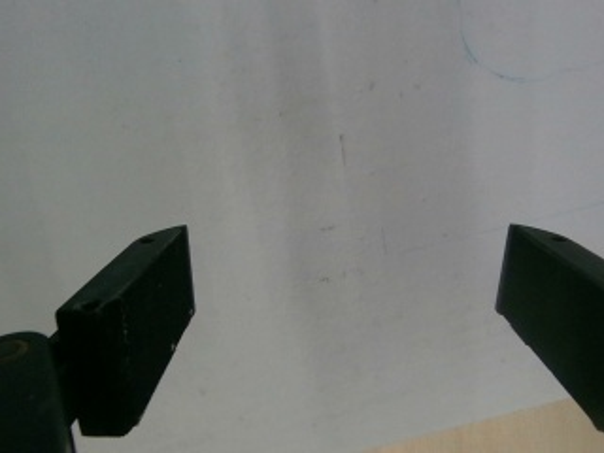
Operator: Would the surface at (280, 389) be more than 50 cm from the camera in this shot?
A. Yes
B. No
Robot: B. No
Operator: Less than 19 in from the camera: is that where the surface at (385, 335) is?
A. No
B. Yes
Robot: B. Yes
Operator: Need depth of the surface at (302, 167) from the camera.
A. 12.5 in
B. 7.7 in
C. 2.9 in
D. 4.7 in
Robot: B. 7.7 in
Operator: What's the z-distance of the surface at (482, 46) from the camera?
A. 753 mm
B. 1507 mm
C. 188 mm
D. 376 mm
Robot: C. 188 mm
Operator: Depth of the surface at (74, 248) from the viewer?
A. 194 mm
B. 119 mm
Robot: A. 194 mm
